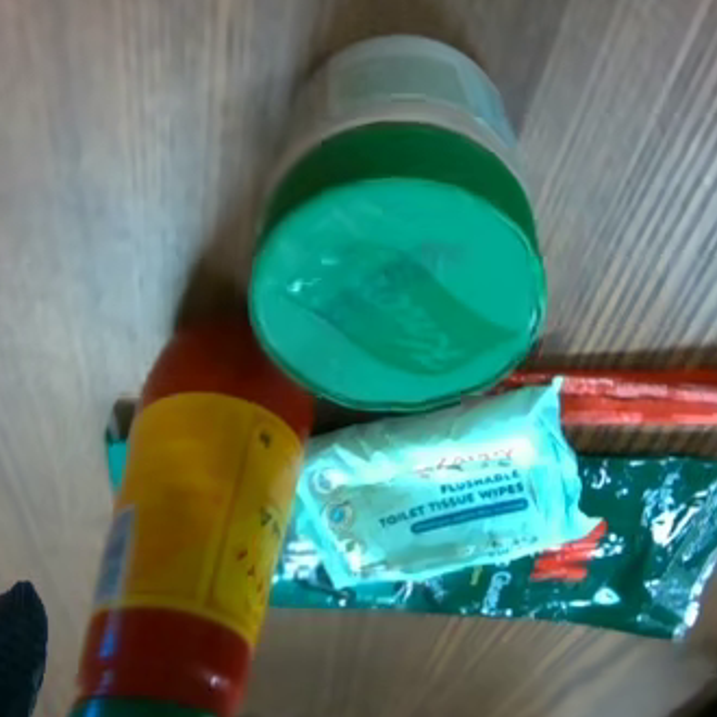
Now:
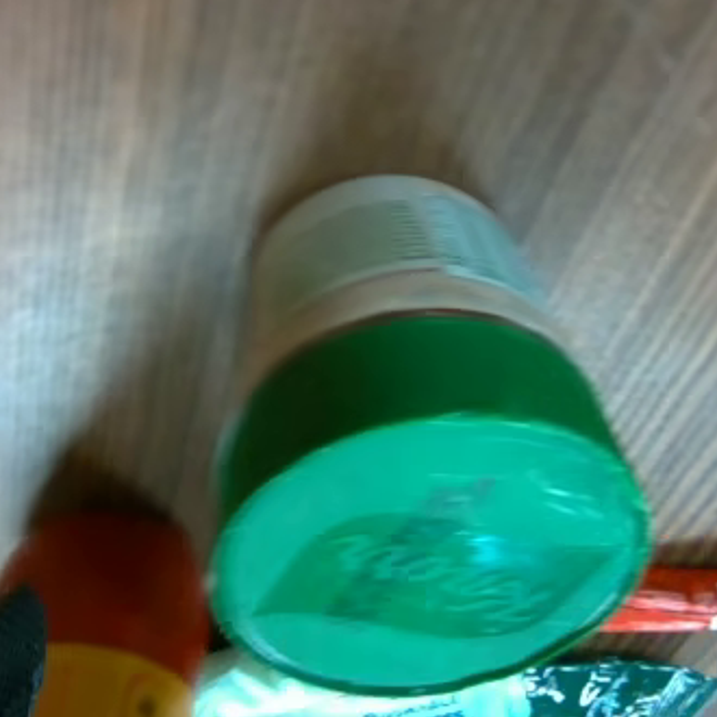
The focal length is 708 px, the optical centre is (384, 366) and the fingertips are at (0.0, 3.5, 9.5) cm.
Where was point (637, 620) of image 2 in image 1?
[680, 413]
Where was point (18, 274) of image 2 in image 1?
[156, 117]
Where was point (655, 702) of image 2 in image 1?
[706, 498]
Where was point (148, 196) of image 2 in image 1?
[245, 46]
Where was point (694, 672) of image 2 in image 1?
out of view
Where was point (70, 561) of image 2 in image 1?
[206, 344]
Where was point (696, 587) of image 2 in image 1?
out of view
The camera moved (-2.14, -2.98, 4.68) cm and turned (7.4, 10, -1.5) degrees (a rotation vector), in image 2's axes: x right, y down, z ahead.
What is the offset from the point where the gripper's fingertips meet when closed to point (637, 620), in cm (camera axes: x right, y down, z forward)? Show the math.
Match in image 1: (680, 413)
Lens distortion: small
With the camera's turn undone = (680, 413) rotated by (-7.4, -10, 1.5) degrees = (545, 507)
Disparity in y = 507 - 620 = -113 px
Pixels from centre = 507 - 366 = 141 px
Depth = (focal length * move down - pixels from centre * move ahead) / disparity = (708 * (-2.98) - 141 * 4.68) / (-113) = (-2109.84 - 659.88) / (-113) = -2769.72 / (-113) = 24.5 cm
Right of the camera = (x - centre x) * depth / focal length = (637 - 384) * 24.5 / 708 = 8.8 cm
Down from the camera = (y - centre y) * depth / focal length = (620 - 366) * 24.5 / 708 = 8.8 cm
Offset = (right, down, depth) - fingertips = (8.8, 8.8, 24.5) - (0.0, 3.5, 9.5) = (8.8, 5.3, 15.0) cm
Between the fingers? no
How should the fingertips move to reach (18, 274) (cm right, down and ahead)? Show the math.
Match in image 1: (156, 117)
Lens distortion: small
With the camera's turn undone = (156, 117) rotated by (-7.4, -10, 1.5) degrees = (28, 194)
Disparity in y = 194 - 274 = -80 px
Pixels from centre = 194 - 366 = -172 px
Depth = (focal length * move down - pixels from centre * move ahead) / disparity = (708 * (-2.98) - (-172) * 4.68) / (-80) = (-2109.84 - (-804.96)) / (-80) = -1304.88 / (-80) = 16.3 cm
Right of the camera = (x - centre x) * depth / focal length = (18 - 384) * 16.3 / 708 = -8.4 cm
Down from the camera = (y - centre y) * depth / focal length = (274 - 366) * 16.3 / 708 = -2.1 cm
Offset = (right, down, depth) - fingertips = (-8.4, -2.1, 16.3) - (0.0, 3.5, 9.5) = (-8.4, -5.6, 6.8) cm
Between the fingers? no
